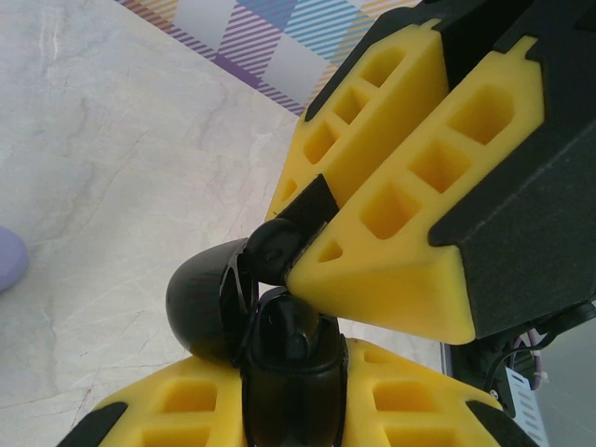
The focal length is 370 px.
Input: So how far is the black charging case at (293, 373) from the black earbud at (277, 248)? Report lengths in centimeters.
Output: 2.7
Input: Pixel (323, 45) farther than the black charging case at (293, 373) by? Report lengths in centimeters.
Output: 52.3
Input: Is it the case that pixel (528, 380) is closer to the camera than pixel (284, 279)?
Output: No
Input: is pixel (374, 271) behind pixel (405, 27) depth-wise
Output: No
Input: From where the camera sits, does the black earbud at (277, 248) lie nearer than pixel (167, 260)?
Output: Yes
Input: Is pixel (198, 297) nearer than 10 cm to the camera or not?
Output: Yes
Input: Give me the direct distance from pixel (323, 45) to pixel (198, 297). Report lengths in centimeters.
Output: 60.6
